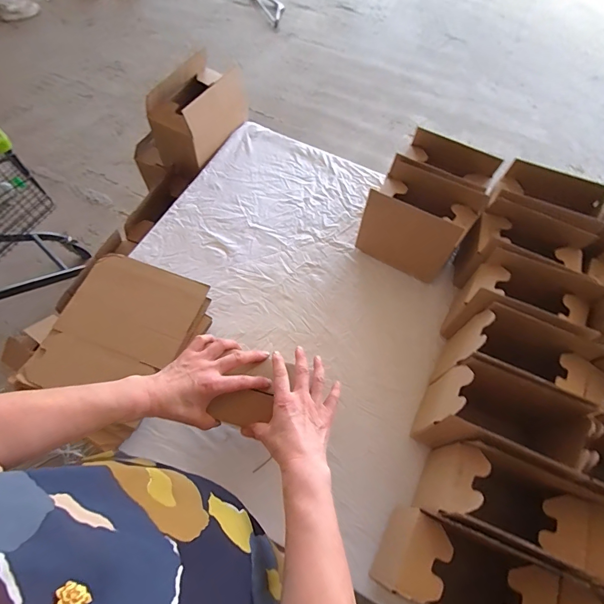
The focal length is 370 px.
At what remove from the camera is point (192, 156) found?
90.9 centimetres

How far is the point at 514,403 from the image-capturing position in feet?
1.999

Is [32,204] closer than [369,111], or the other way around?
[32,204]

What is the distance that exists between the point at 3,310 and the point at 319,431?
1.741 m

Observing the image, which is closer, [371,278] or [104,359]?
[104,359]

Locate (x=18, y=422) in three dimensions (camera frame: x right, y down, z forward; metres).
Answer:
(-0.292, 0.125, 0.378)

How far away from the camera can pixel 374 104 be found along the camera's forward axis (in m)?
2.143

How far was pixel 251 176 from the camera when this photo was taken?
0.941 m

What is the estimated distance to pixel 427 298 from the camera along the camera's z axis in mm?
804

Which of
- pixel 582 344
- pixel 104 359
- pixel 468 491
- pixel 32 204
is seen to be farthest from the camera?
pixel 32 204

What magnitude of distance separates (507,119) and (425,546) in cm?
242.4

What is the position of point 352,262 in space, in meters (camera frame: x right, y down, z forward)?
(0.115, -0.091, 0.835)

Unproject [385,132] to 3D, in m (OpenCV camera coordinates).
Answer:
(0.473, -0.955, 2.070)

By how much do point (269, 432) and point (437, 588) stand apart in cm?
28.9

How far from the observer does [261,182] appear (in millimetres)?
930

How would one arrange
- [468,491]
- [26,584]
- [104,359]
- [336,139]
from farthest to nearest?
[336,139] → [104,359] → [468,491] → [26,584]

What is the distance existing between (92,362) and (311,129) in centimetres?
188.3

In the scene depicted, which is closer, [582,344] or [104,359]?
[582,344]

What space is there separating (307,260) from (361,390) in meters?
0.311

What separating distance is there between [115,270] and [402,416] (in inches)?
25.27

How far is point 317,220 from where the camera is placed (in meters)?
0.886

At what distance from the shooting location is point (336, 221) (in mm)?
888

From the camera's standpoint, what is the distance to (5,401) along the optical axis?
1.255 ft
